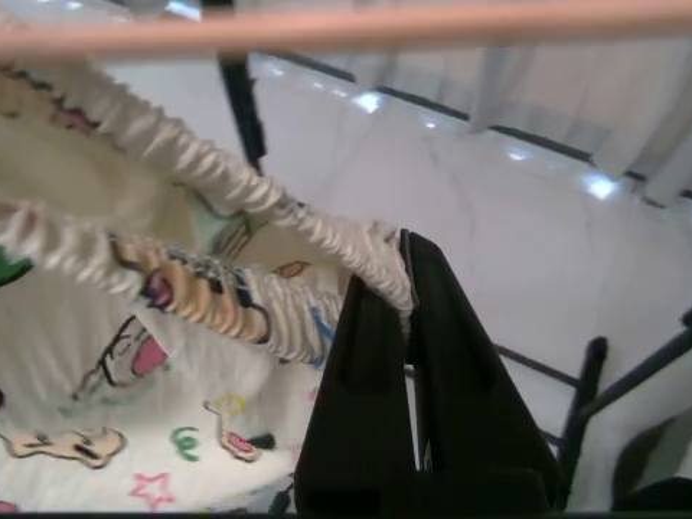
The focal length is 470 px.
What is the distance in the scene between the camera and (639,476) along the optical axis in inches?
30.37

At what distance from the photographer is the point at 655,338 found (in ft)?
3.531

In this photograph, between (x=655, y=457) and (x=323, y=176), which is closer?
(x=655, y=457)

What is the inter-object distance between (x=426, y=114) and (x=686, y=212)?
0.812 m

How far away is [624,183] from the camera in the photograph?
4.327 feet

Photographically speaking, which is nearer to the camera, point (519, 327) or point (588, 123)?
point (519, 327)

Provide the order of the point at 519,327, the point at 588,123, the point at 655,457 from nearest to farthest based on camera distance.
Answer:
1. the point at 655,457
2. the point at 519,327
3. the point at 588,123

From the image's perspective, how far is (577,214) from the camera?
128.0 centimetres

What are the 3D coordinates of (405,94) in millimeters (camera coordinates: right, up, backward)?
(199, 547, -1539)

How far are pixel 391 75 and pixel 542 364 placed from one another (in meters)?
1.012

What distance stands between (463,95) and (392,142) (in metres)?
0.261

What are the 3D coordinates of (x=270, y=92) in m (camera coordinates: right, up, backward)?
(-0.259, 0.571, -1.604)

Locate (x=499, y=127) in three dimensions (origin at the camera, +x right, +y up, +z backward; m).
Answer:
(0.480, 0.412, -1.443)

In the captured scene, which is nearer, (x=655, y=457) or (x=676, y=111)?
(x=655, y=457)

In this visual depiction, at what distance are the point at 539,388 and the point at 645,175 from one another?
723 millimetres

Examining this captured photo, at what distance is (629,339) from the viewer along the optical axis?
1077 millimetres

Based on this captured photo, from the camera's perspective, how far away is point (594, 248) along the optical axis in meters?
1.220

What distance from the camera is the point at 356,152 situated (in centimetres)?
143.7

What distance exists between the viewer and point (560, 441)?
37.35 inches

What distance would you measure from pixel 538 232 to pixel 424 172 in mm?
368

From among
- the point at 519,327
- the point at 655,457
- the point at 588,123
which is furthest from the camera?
the point at 588,123

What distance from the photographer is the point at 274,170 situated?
4.607 feet

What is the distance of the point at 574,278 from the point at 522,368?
11.71 inches
